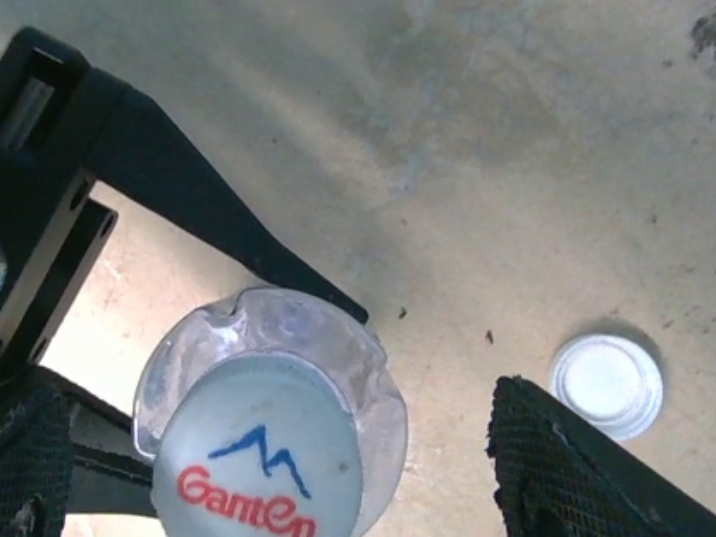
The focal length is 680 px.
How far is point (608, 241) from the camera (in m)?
0.28
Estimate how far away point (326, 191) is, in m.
0.29
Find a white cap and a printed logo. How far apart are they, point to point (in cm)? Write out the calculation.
White cap: pixel (257, 481), depth ~ 9.8 cm
Printed logo: pixel (272, 515), depth ~ 9.8 cm
Offset across the image ~ 0.5 cm
Depth offset = 9.8 - 9.8 = 0.0 cm
Total distance = sqrt(offset across the image**2 + depth offset**2) = sqrt(0.5**2 + 0.0**2) = 0.5 cm
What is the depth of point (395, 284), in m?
0.28
